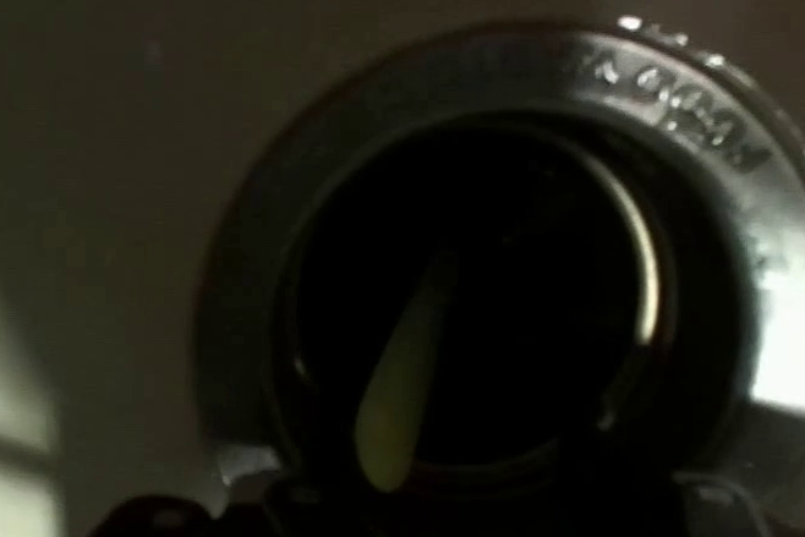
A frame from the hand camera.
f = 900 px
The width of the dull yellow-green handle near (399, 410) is 0.011 meters.
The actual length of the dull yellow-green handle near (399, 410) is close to 0.042 meters.
